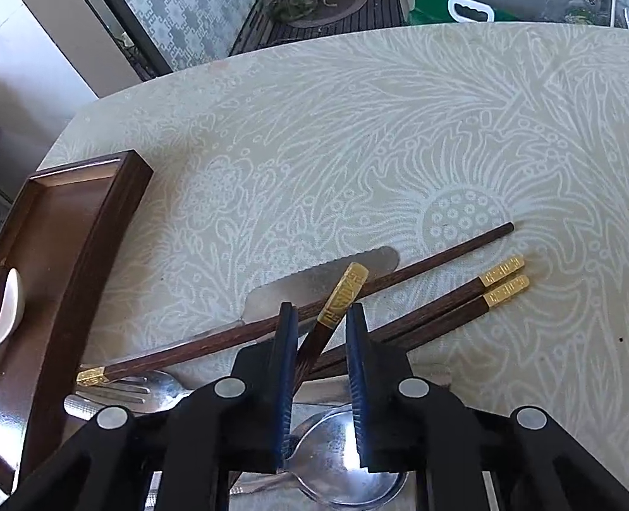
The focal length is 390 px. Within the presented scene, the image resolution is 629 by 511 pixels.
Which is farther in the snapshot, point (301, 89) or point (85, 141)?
point (85, 141)

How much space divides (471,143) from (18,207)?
40.4cm

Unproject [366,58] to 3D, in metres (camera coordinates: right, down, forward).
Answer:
(0.040, -0.149, 0.267)

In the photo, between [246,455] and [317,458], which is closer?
[246,455]

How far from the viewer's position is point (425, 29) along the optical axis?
0.264 meters

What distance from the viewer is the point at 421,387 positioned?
0.081m

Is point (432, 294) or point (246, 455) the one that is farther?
point (432, 294)

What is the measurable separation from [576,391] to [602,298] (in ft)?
0.144

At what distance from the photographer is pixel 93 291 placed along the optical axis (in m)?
0.233

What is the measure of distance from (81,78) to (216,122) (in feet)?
1.710

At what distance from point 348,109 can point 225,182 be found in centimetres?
9.6

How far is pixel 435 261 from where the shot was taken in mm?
171

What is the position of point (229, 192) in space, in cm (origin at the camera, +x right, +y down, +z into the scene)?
(-5.5, -4.0, 24.3)

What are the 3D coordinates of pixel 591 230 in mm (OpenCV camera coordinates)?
(134, -8, 154)

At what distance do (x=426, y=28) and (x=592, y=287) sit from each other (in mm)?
236

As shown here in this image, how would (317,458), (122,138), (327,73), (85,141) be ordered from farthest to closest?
(85,141) → (122,138) → (327,73) → (317,458)

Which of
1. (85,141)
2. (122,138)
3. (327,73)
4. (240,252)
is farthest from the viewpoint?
(85,141)

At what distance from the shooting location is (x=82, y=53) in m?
0.574

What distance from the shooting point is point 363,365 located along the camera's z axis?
9.2 cm

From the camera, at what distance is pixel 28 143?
77.0 cm

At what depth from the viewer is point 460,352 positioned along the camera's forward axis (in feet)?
0.505

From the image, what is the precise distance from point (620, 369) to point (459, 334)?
3.06 inches

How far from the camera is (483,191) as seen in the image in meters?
0.184
